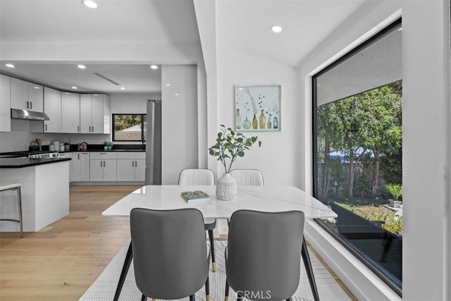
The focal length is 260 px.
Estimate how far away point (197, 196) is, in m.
2.020
